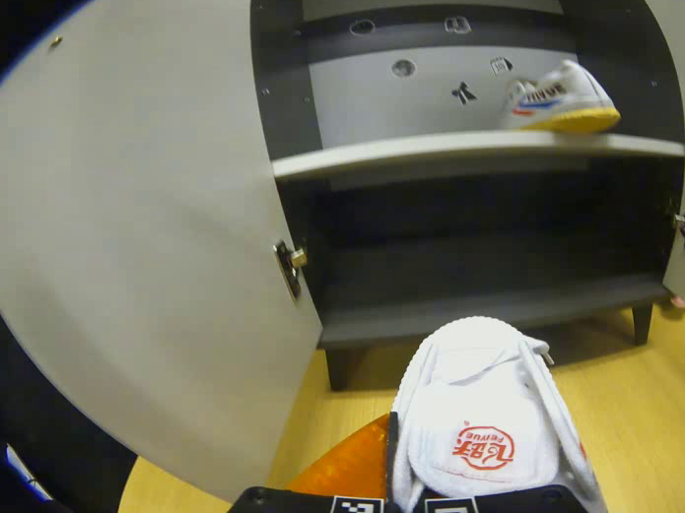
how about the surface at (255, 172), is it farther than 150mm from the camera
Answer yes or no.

yes

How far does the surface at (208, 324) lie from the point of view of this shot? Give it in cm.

18.0cm

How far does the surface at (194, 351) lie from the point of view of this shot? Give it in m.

0.163m

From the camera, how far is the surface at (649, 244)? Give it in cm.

26.9cm

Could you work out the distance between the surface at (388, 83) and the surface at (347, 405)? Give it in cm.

54.0cm

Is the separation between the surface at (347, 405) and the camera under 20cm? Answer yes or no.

no

